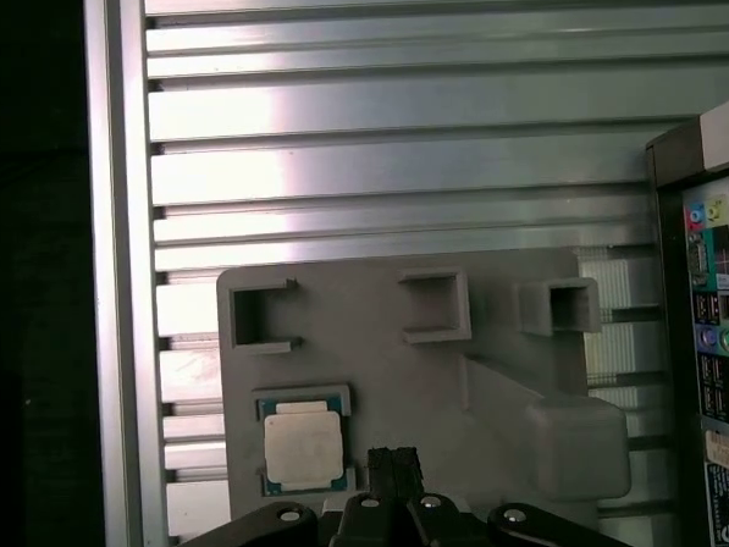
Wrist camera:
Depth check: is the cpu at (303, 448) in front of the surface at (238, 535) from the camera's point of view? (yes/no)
No.
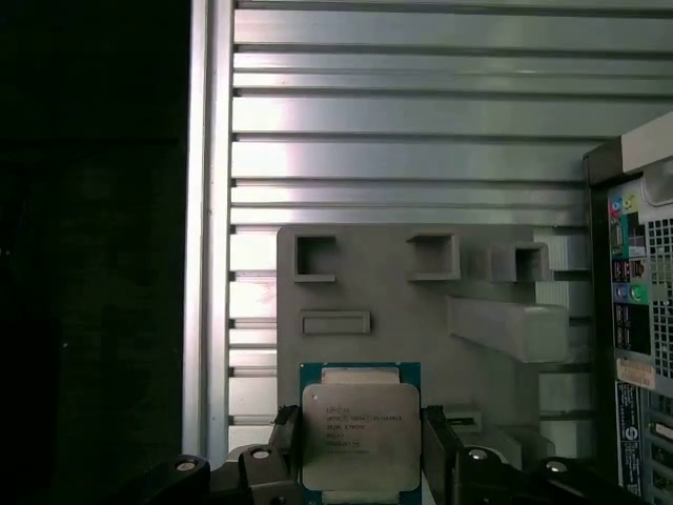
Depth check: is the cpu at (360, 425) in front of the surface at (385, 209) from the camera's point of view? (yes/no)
Yes.
